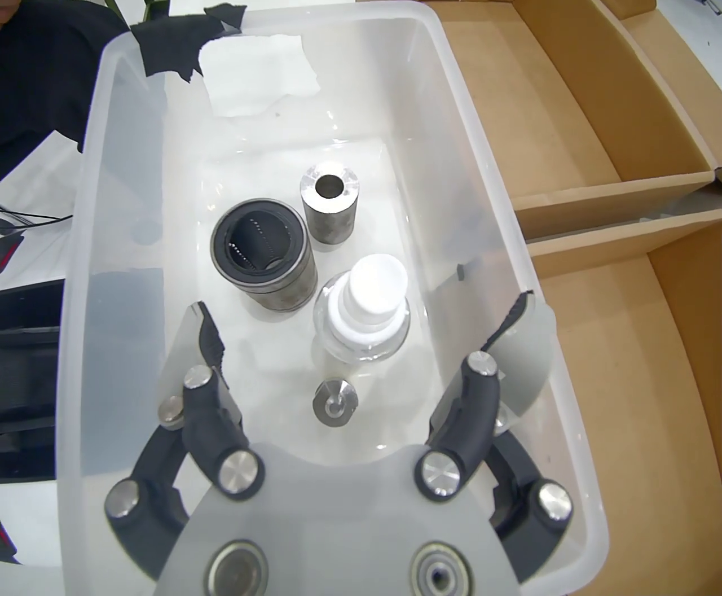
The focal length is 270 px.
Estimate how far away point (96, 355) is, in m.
0.109
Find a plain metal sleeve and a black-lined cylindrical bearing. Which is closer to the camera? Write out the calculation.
Plain metal sleeve: pixel (331, 205), depth ≈ 16.9 cm
Black-lined cylindrical bearing: pixel (262, 261), depth ≈ 19.5 cm
Compare the depths: 16.9 < 19.5
Closer: plain metal sleeve
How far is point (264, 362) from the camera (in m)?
0.192
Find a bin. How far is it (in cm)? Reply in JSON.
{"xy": [485, 169], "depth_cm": 12.6}
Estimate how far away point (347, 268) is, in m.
0.212
